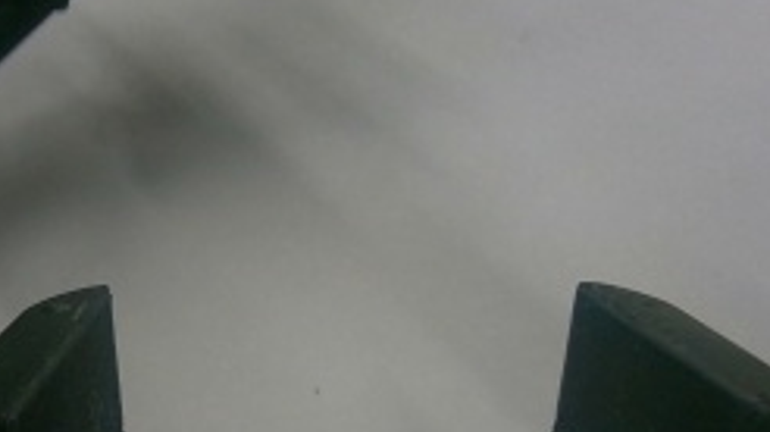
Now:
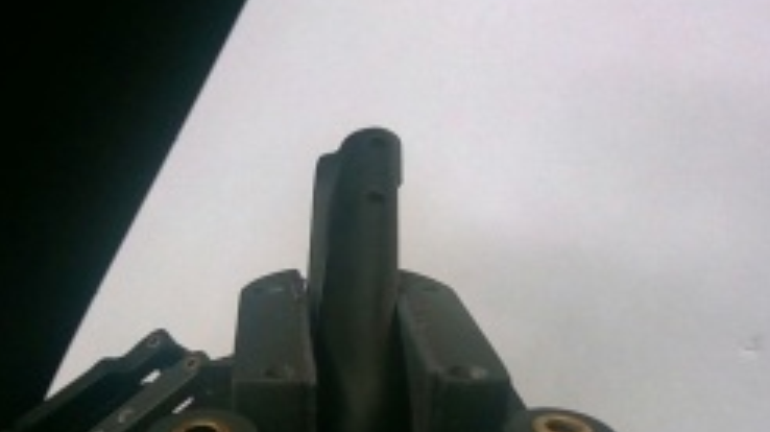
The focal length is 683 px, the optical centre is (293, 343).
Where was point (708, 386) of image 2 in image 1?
[481, 63]
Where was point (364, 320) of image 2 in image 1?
moved
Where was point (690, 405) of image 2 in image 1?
[462, 75]
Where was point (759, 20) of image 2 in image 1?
out of view
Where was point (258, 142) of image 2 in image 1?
out of view
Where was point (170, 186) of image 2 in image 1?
out of view
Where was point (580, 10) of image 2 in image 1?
out of view
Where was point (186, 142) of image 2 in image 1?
out of view
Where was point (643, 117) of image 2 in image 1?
out of view
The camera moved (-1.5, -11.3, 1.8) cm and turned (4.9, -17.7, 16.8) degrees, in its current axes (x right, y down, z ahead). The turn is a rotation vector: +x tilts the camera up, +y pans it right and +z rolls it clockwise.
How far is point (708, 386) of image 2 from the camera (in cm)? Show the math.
Match in image 1: (481, 63)
Lens distortion: small
With the camera's turn undone = (481, 63) rotated by (-4.9, 17.7, -16.8) degrees = (627, 21)
Parallax in y = 21 - 386 = -365 px
Pixels from centre = 21 - 343 = -322 px
Depth = (focal length · move down - pixels from centre · move ahead) / parallax = (683 · (-11.3) - (-322) · 1.8) / (-365) = (-7717.9 - (-579.6)) / (-365) = -7138.3 / (-365) = 19.6 cm
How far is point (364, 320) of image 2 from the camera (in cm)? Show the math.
Match in image 1: it moved, so can't triangulate
Depth by eye ≈ 9.8 cm
